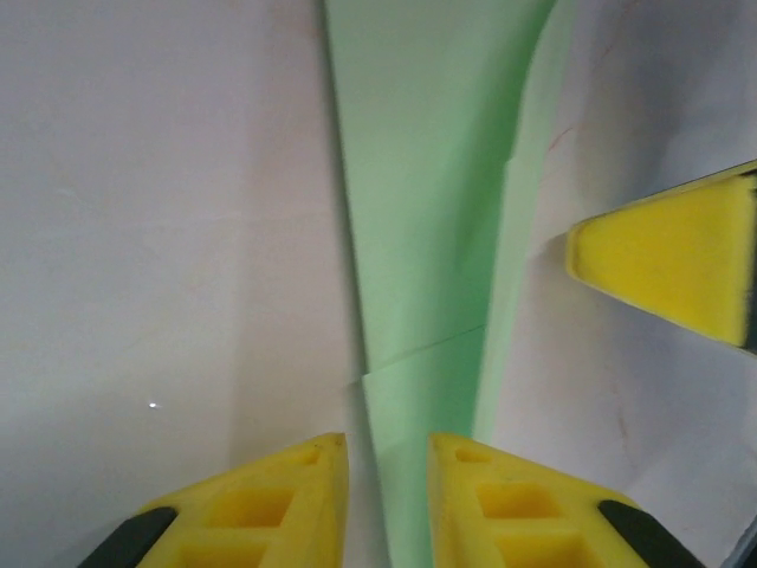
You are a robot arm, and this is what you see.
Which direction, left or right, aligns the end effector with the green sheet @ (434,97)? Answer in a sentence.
Relative to the gripper, the green sheet @ (434,97) is on the right.

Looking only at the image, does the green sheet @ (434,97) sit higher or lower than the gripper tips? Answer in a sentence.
In the image, the green sheet @ (434,97) appears higher than the gripper tips.

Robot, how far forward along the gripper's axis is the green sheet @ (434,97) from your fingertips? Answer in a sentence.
The approach depth from the fingertips to the green sheet @ (434,97) is about 0.046 metres.

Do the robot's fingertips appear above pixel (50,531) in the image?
Yes.

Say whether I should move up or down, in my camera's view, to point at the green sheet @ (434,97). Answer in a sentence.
To line up on the green sheet @ (434,97), the camera view shows the gripper should go up.

